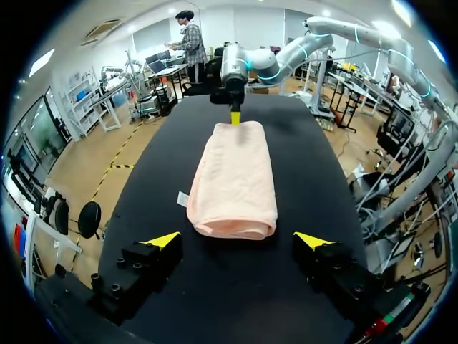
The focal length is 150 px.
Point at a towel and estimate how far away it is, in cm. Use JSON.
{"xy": [231, 203], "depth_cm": 28.9}
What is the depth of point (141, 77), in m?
1.870
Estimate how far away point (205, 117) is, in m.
0.593
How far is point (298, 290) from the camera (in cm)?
21.6
